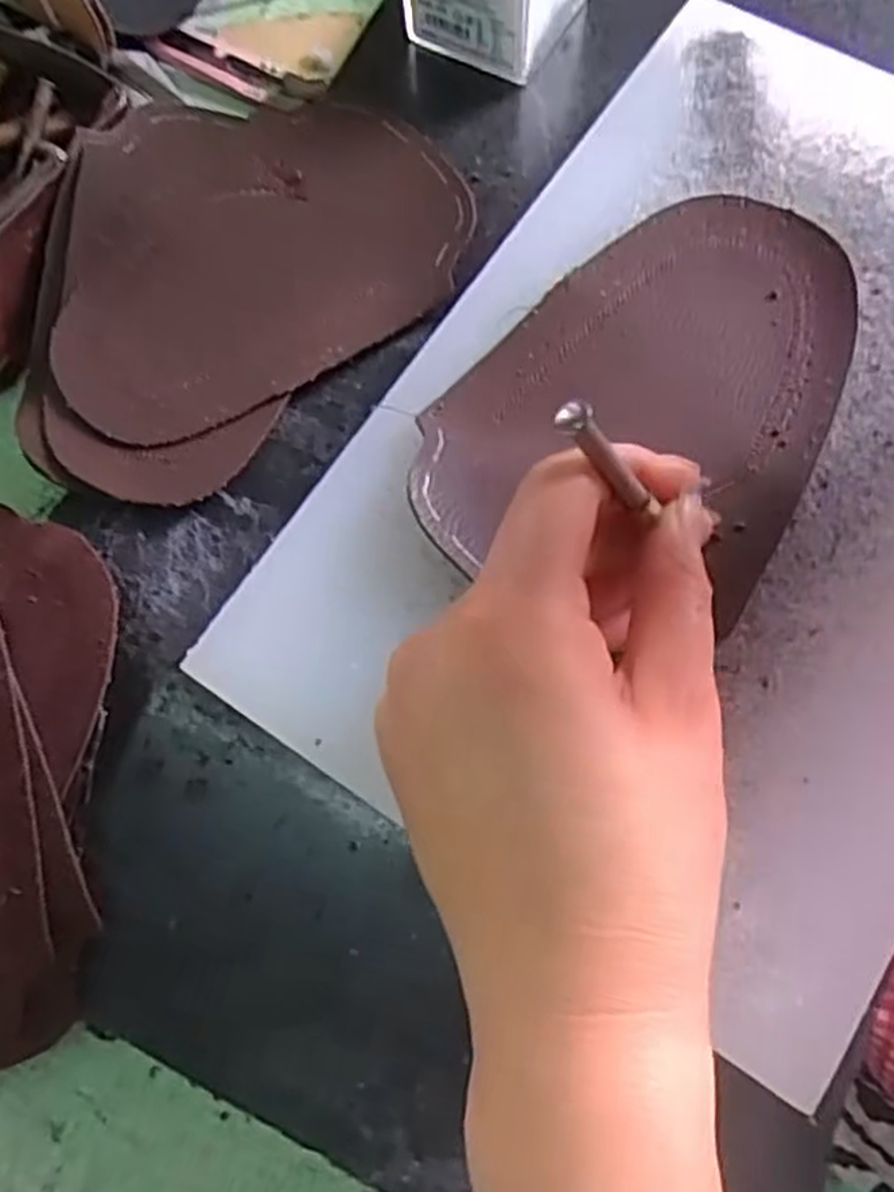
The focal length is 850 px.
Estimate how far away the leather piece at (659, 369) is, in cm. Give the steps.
Opposite edges: (816, 225), (717, 636)
Real span ~ 12.7 cm
Span in pixels = sqrt((816 - 717)**2 + (636 - 225)**2) = 423 px
Depth = focal length * real span / span in pixels = 850 * 12.7 / 423 = 25.5 cm
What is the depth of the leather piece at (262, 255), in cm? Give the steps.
Opposite edges: (66, 239), (470, 239)
Real span ~ 14.5 cm
Span in pixels = 470 - 66 = 404 px
Depth = focal length * real span / span in pixels = 850 * 14.5 / 404 = 30.5 cm
